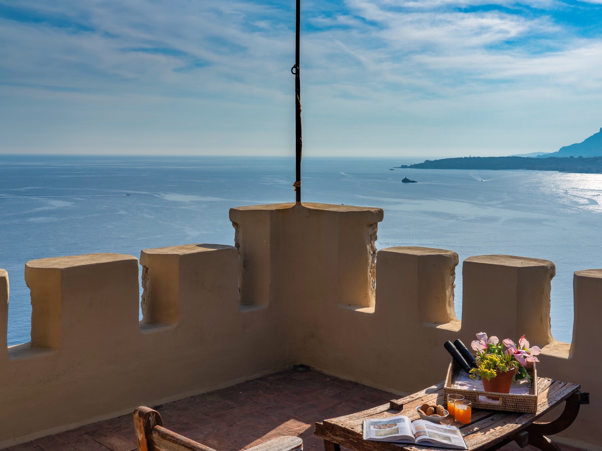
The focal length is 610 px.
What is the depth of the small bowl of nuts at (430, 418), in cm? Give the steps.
Edge pixels: (416, 409), (448, 415)
Physical span ~ 16.9 cm
Apparent span = sqrt((448 - 416)**2 + (415 - 409)**2) = 33 px
Distance = focal length * physical span / apparent span = 610 * 16.9 / 33 = 312.4 cm
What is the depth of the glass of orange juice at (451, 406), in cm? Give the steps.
Edge pixels: (461, 394), (449, 415)
Physical span ~ 12.4 cm
Apparent span = sqrt((461 - 449)**2 + (415 - 394)**2) = 24 px
Distance = focal length * physical span / apparent span = 610 * 12.4 / 24 = 315.2 cm
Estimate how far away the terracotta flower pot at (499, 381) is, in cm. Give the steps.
Edge pixels: (481, 379), (516, 371)
Physical span ~ 19.0 cm
Apparent span = sqrt((516 - 481)**2 + (379 - 371)**2) = 36 px
Distance = focal length * physical span / apparent span = 610 * 19.0 / 36 = 321.9 cm
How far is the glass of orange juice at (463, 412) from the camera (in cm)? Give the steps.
Edge pixels: (463, 399), (463, 423)
Physical span ~ 12.2 cm
Apparent span = 423 - 399 = 24 px
Distance = focal length * physical span / apparent span = 610 * 12.2 / 24 = 310.1 cm
